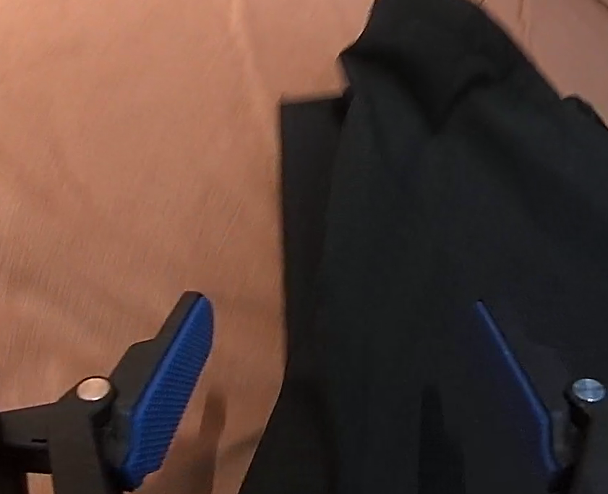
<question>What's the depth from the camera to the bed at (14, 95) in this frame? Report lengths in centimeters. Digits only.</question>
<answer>18.3</answer>
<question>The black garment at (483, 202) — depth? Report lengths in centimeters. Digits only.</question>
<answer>23.3</answer>
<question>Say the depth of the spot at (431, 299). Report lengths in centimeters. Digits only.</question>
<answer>19.6</answer>
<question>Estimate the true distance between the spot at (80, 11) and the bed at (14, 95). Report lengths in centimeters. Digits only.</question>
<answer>7.8</answer>
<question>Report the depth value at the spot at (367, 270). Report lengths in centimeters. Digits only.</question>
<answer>19.1</answer>
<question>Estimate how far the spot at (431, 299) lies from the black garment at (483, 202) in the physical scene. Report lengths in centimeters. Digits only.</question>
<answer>7.4</answer>
